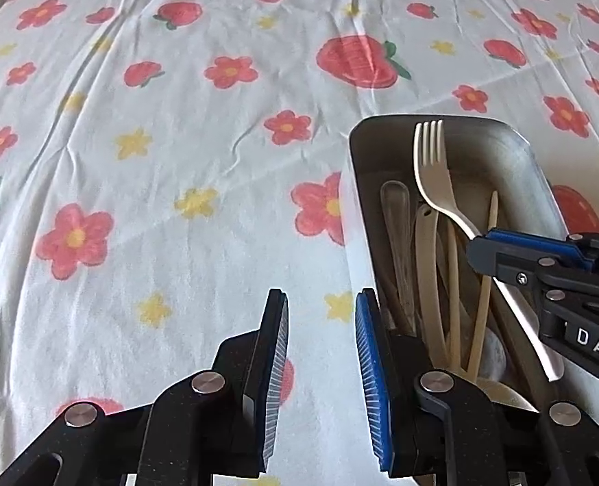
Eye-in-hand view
Prompt: Guess how far the spot at (565, 227) is from the lens.
Response: 8.1 inches.

Prompt: What is the depth value of the spot at (240, 369)?
Response: 3.6 inches.

Prompt: The spot at (587, 313) or the spot at (584, 265): which one is farther away from the camera?
Response: The spot at (584, 265).

Prompt: Measure the straight-line distance from the spot at (565, 227) to the spot at (587, 313).
Response: 4.4 inches.

Prompt: am i right that the spot at (78, 428) is further from camera than the spot at (389, 332)
(yes/no)
Response: No.

Prompt: Could you estimate how far the spot at (467, 423) is from the camera?
Response: 2.6 inches.

